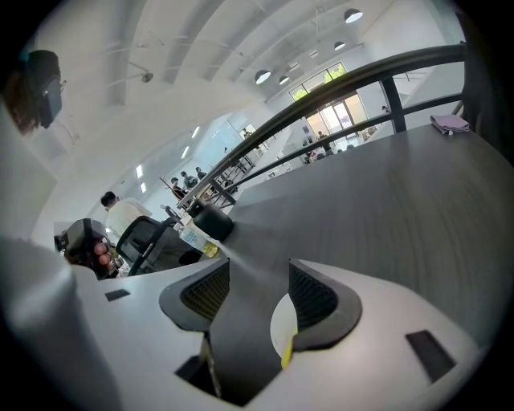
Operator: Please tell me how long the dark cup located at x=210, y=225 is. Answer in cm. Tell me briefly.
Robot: It measures roughly 22.6 cm.
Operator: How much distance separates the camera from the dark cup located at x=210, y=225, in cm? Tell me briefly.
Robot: 53.7 cm or so.
